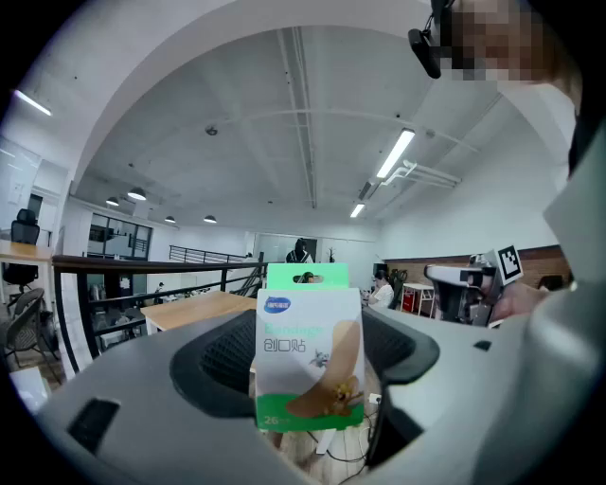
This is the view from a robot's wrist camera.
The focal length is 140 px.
How much more distant than the spot at pixel (410, 155) is the spot at pixel (203, 188)? Round it. Tell me briefly.

The spot at pixel (203, 188) is 7 feet farther back.

How much more distant than the spot at pixel (322, 121) is the spot at pixel (235, 150)? Round it. Tell me briefly.

The spot at pixel (235, 150) is 3 feet farther back.

How much more distant than the spot at pixel (352, 163) is the spot at pixel (259, 197)? Round it. Tell me briefly.

The spot at pixel (259, 197) is 8 feet farther back.

The spot at pixel (213, 157) is how far from the camera? Round it. Tell me briefly.

It's about 10 feet away.

